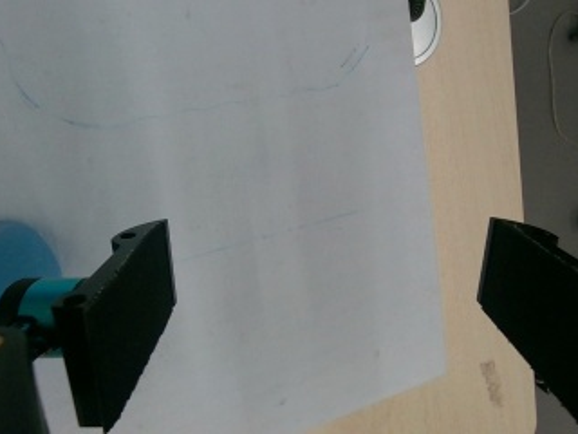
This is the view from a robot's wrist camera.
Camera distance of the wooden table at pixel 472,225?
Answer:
It's roughly 28.0 centimeters from the lens.
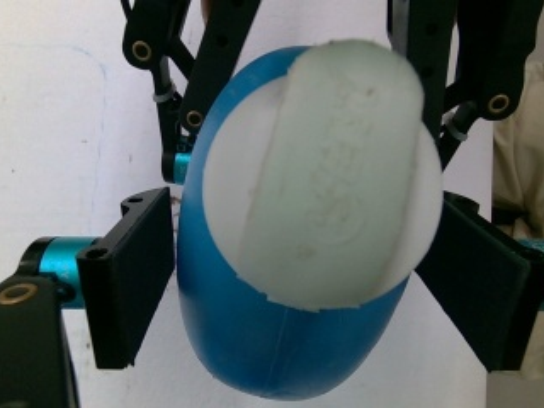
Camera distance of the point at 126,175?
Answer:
It's roughly 28.1 centimeters from the lens.
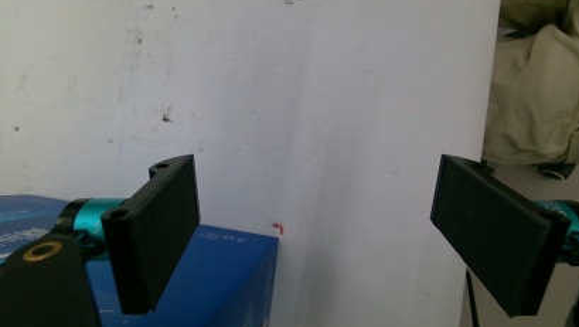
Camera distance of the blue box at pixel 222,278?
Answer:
It's roughly 15.9 centimeters from the lens.
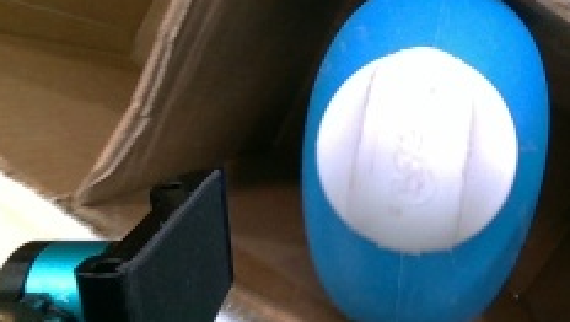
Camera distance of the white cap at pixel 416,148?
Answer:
It's roughly 11.0 centimeters from the lens.
